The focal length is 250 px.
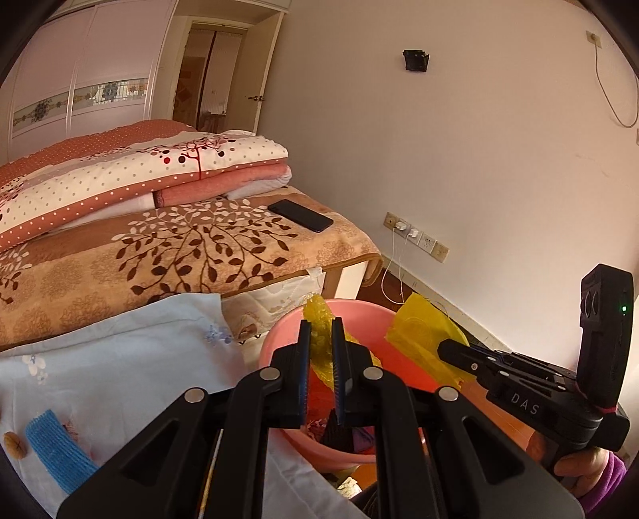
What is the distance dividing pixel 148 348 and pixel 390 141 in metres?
1.434

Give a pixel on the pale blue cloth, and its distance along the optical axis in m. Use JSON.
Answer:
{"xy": [119, 359], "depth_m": 0.201}

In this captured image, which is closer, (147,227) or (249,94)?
(147,227)

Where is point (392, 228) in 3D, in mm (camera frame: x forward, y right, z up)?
(1379, 421, 202)

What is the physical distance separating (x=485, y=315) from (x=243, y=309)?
118.4 cm

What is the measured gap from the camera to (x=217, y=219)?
1.597 ft

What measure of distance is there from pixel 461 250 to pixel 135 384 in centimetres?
131.0

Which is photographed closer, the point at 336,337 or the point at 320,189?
the point at 336,337

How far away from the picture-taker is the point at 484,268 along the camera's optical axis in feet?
3.356

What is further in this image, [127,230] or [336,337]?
[127,230]

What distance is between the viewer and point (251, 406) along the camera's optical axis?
0.063 m

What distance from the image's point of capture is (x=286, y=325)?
283 mm

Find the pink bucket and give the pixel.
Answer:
(279, 339)

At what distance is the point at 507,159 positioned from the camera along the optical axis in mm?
811

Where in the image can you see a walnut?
[15,444]

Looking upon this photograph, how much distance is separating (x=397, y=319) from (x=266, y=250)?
29.6cm

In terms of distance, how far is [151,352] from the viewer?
22.6 cm

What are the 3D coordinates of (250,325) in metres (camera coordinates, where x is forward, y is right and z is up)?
(0.476, -0.143, -0.127)

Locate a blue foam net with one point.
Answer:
(56,447)

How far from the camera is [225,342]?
0.279 m

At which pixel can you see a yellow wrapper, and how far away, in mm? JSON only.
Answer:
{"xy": [423, 335], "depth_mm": 191}

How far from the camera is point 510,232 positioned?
892 mm
